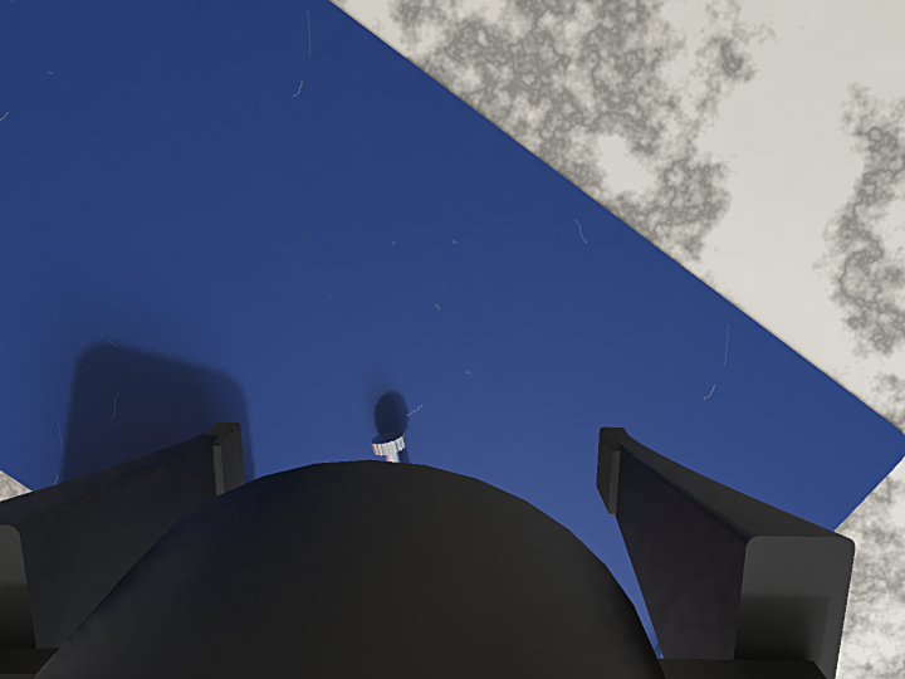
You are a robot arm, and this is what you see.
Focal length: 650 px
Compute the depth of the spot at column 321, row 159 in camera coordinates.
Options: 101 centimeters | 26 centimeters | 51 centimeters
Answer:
26 centimeters
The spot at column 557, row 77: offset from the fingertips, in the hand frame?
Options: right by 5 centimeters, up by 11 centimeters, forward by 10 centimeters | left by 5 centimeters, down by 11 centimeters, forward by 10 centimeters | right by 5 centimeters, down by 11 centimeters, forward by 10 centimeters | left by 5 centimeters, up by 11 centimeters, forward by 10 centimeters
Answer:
right by 5 centimeters, up by 11 centimeters, forward by 10 centimeters
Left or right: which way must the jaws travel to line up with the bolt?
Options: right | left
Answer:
left
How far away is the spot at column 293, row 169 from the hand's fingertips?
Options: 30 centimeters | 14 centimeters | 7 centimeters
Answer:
14 centimeters
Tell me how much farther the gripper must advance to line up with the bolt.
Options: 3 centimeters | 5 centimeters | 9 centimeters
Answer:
9 centimeters
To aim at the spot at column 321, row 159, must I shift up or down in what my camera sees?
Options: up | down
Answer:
up
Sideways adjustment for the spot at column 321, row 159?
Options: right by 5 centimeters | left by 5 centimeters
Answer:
left by 5 centimeters
